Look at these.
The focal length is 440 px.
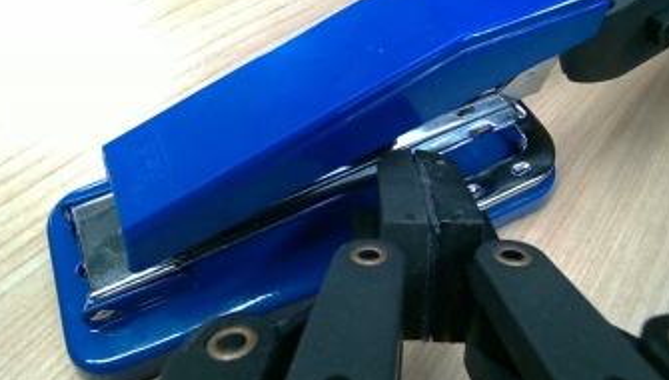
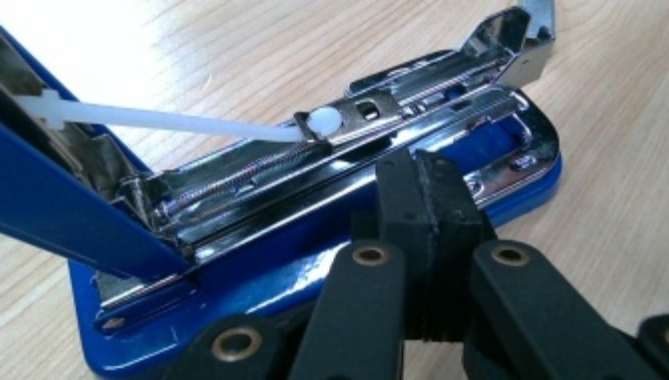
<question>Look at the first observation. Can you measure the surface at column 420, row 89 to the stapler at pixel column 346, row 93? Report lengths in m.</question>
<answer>0.014</answer>
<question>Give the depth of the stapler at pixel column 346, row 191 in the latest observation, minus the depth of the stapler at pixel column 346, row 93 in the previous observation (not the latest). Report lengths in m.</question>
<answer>0.021</answer>
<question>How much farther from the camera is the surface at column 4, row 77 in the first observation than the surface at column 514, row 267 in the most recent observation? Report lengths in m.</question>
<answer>0.083</answer>
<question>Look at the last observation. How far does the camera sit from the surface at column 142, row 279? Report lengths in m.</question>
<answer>0.096</answer>
